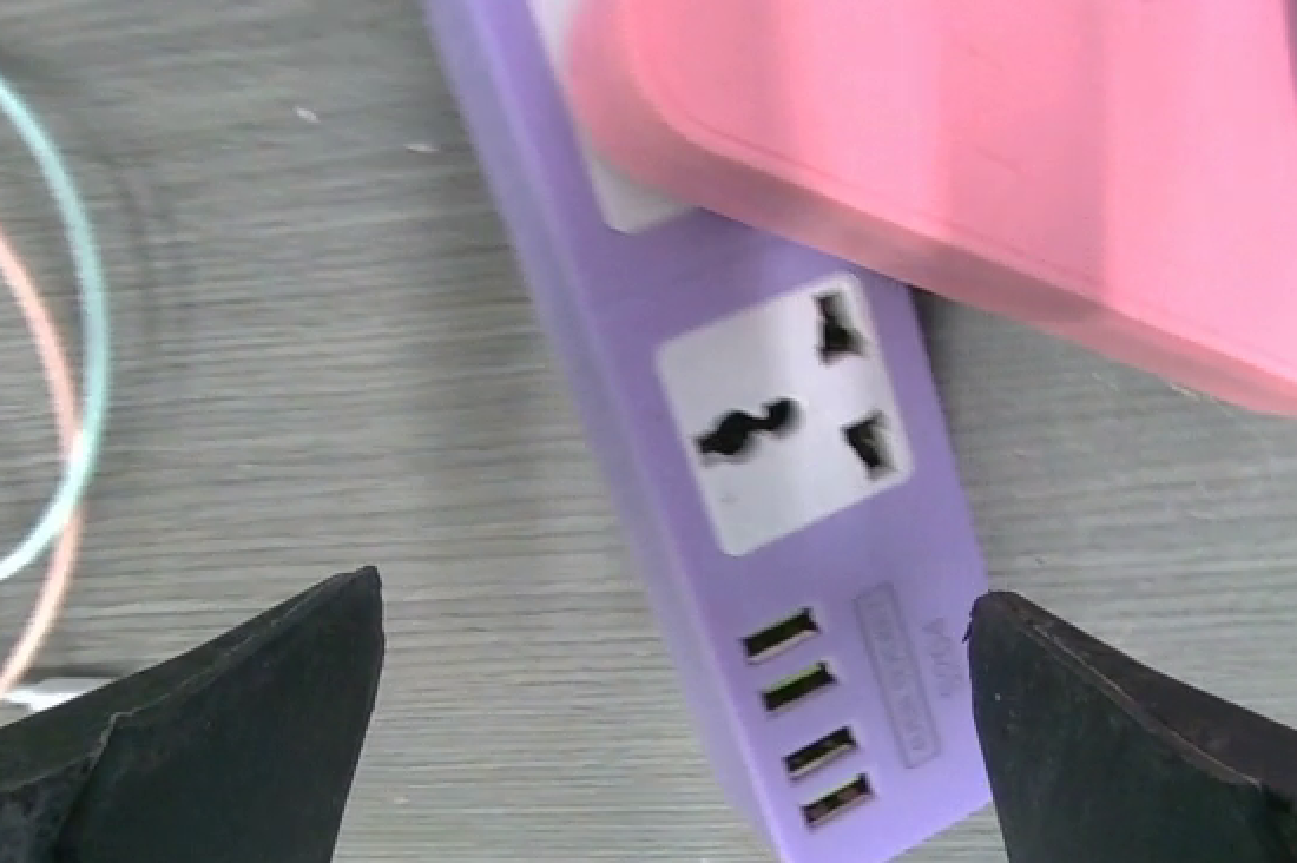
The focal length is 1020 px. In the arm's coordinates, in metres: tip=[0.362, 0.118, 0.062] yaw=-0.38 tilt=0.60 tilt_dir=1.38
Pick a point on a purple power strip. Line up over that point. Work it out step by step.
Purple power strip: pixel (739, 345)
Where the gripper would land: (674, 594)
Gap right in the image ~ 0.008 m
Gap up in the image ~ 0.037 m
Image right, in the arm's axes = (cos(yaw), sin(yaw)) = (cos(-0.38), sin(-0.38)) = (0.929, -0.371)
Image up, in the arm's axes = (-sin(yaw), cos(yaw)) = (0.371, 0.929)
Move = gap right * image right + gap up * image up = 0.008 * (0.929, -0.371) + 0.037 * (0.371, 0.929) = (0.021, 0.031) m
Goal = tip + move = (0.362, 0.118) + (0.021, 0.031) = (0.383, 0.149) m
Length of the move = sqrt(0.021**2 + 0.031**2) = 0.037 m
Lined up before the move (within 0.02 m)? 0.037 >= 0.02, so no
